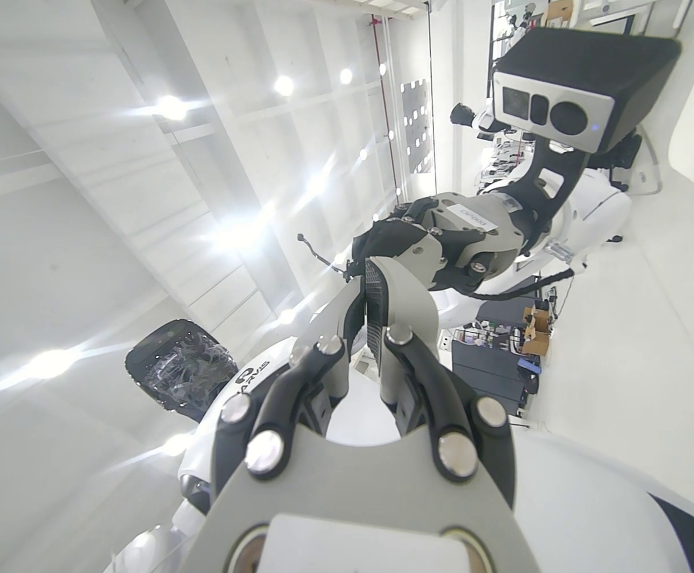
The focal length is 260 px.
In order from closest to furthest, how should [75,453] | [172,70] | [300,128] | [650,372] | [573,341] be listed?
[650,372] → [573,341] → [75,453] → [172,70] → [300,128]

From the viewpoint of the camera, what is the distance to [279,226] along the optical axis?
5091 mm

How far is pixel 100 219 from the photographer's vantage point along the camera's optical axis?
3383mm

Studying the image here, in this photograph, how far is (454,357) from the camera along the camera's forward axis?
4680mm

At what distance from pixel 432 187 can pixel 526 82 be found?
313.14 inches

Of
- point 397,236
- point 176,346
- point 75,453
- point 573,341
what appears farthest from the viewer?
point 75,453

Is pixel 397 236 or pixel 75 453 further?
pixel 75 453

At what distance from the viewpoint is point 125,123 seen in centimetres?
332.4

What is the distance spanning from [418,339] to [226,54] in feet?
18.286

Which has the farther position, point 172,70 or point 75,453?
point 172,70

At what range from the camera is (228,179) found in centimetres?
448.9

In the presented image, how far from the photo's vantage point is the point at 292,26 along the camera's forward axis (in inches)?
174.69

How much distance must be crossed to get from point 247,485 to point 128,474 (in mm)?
5517

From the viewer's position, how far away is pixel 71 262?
328.7 cm

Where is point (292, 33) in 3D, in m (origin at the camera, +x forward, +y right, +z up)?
(4.483, -0.977, 4.638)

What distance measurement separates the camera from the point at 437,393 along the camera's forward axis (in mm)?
68

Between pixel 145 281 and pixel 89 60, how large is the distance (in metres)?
2.647

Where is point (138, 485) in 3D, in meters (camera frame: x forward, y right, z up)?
(4.026, -2.930, -2.805)

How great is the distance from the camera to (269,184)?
15.660 feet

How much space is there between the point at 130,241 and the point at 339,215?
3.871m

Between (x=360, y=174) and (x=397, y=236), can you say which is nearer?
(x=397, y=236)

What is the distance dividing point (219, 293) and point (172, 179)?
1870 mm

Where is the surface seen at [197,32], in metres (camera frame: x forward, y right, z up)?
(3.589, -2.114, 3.619)
